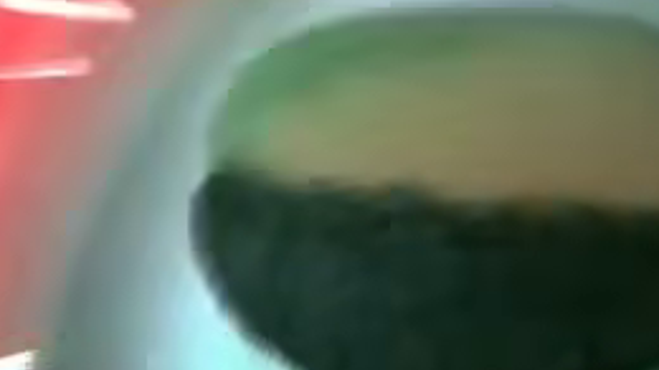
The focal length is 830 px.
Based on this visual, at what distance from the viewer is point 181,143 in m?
0.093

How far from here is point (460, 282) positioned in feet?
0.268

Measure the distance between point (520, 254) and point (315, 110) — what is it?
1.03 inches

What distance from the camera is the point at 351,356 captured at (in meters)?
0.084

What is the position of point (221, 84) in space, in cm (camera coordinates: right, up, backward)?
(-1.1, 1.1, -9.1)

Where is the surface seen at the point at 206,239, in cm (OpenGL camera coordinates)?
(-1.3, -0.6, -9.6)

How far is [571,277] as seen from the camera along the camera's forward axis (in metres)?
0.082

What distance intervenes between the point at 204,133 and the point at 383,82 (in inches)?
0.82

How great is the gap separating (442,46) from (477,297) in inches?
1.03

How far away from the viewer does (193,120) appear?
0.303ft

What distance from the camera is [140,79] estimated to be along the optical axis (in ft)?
0.298

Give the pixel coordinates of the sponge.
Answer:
[500,229]

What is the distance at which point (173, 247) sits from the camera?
9.9 centimetres

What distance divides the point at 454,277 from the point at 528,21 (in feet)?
0.092

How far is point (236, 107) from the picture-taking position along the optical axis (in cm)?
9.1
